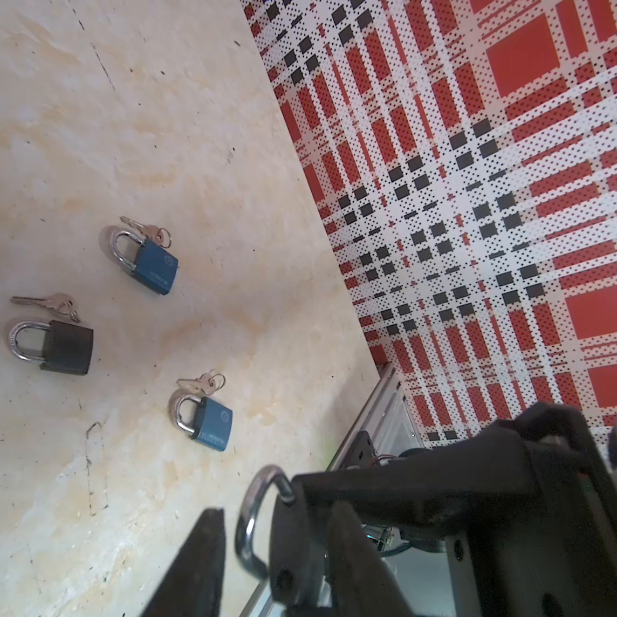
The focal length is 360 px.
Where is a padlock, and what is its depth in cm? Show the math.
Location: (155, 266)
Edges: (131, 275), (153, 241)
Apparent size = √((153 - 131)² + (275 - 241)²) = 40 px
True size ≈ 3.6 cm
Distance = focal length × true size / apparent size = 360 × 3.6 / 40 = 32.4 cm
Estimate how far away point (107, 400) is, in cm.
27.6
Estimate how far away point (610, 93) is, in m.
0.471
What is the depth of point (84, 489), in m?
0.249
